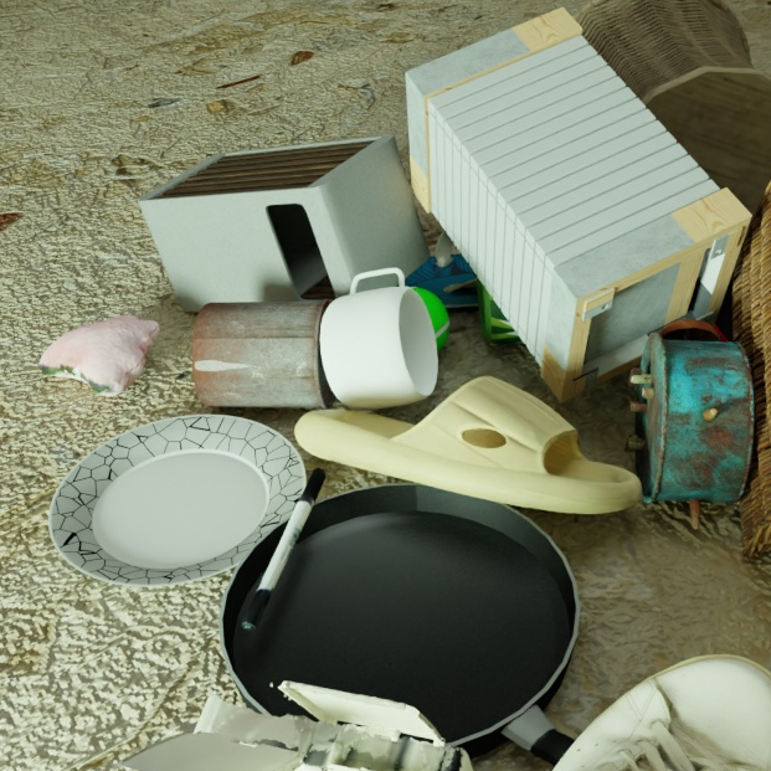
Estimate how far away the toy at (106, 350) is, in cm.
99.5
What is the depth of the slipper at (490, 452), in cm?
81.4
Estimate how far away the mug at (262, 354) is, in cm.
95.1
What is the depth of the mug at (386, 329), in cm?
90.7
